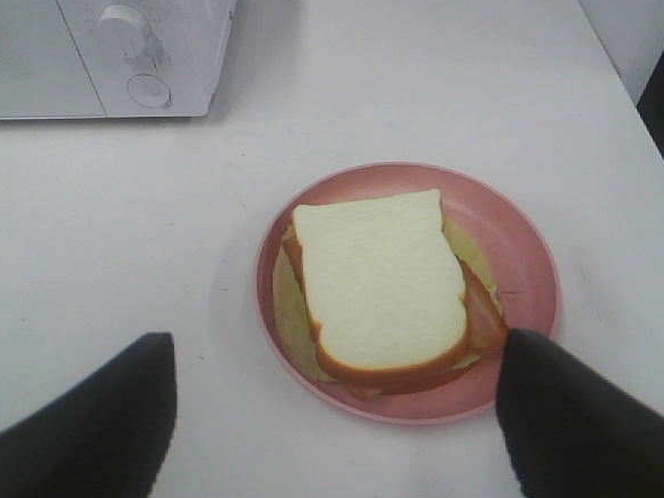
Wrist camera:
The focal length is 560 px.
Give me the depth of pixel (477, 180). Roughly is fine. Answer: It's about 43 centimeters away.
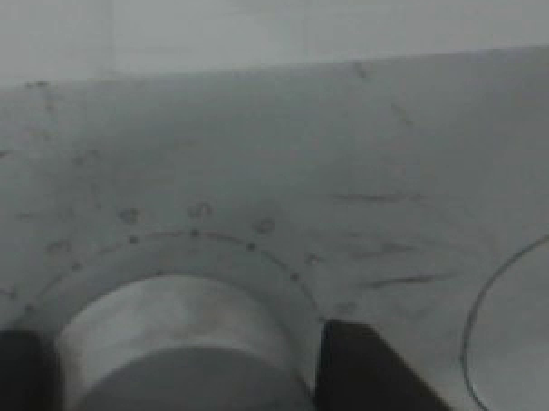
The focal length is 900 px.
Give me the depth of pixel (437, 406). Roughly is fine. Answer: It's about 10 centimeters away.
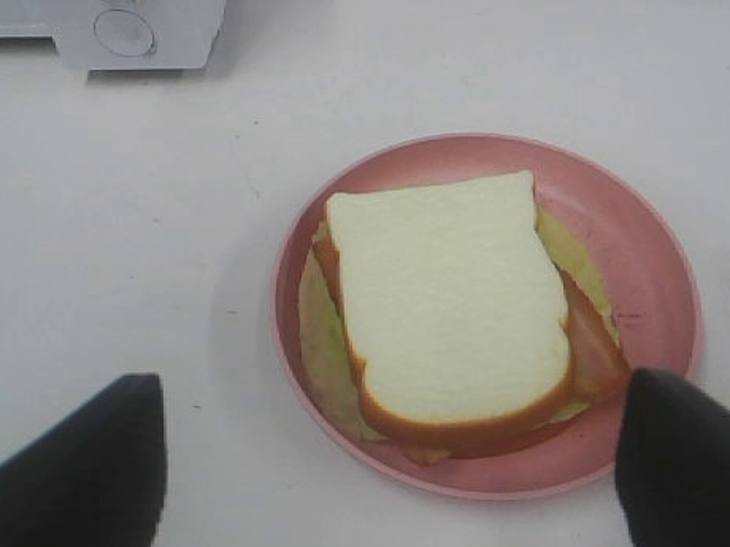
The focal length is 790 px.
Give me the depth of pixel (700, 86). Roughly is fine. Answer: It's about 50 centimeters away.
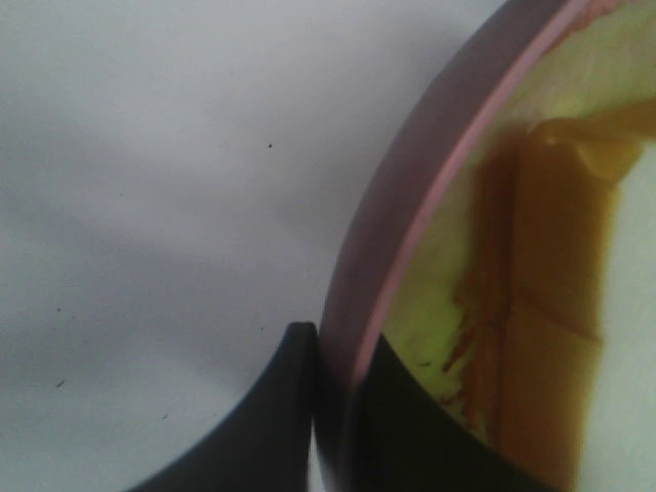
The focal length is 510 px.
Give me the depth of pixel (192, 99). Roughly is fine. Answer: It's about 20 centimeters away.
